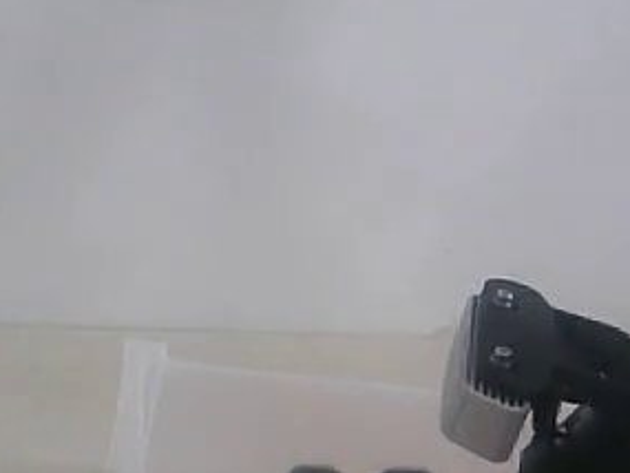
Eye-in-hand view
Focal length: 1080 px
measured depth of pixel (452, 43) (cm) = 66.9
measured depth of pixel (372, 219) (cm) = 71.3
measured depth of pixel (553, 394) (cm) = 35.0
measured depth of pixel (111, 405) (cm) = 60.7
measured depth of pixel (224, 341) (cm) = 71.8
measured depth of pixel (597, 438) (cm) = 35.7
